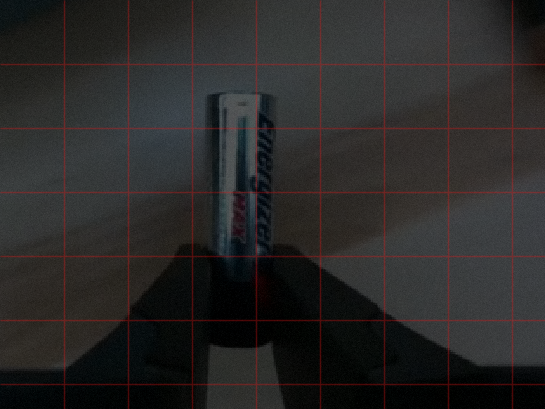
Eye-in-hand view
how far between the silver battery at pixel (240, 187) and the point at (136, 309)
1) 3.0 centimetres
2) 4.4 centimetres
1)
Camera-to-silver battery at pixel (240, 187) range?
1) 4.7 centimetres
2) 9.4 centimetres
2)
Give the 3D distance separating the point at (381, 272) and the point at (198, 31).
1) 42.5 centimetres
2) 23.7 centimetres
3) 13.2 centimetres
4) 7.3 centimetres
4)
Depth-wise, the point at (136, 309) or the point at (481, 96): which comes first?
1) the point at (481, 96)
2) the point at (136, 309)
2)
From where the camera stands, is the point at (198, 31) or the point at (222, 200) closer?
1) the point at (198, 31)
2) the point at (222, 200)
2)
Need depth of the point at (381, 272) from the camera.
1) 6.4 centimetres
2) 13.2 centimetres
2)
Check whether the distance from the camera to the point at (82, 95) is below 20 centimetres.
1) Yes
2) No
1)
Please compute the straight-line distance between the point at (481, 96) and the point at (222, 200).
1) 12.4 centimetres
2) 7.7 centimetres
2)
